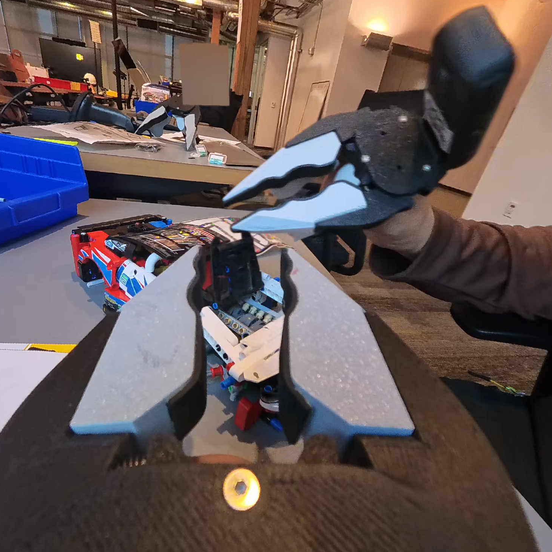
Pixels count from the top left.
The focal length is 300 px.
Along the viewing direction, how far away is the black hinged panel at x=233, y=269? It's 23.3 cm away.
How far apart are the lego car at x=118, y=261 and the black hinged panel at x=233, y=269 in real space, point to point? Roughly 11.1 cm.
What's the depth to the lego car at x=118, y=261? Depth: 25.7 cm.
For my depth test, please say which of the spot at x=46, y=127 and the spot at x=446, y=263 is the farther object. The spot at x=46, y=127, I'd say.
What is the distance between the camera and the spot at x=410, y=205? Depth: 23.3 cm.
For this image, determine the depth of the spot at x=129, y=177. Around 55.2 cm.
Give the depth of the spot at x=111, y=378 relative to the camera. Maybe 6.8 cm.
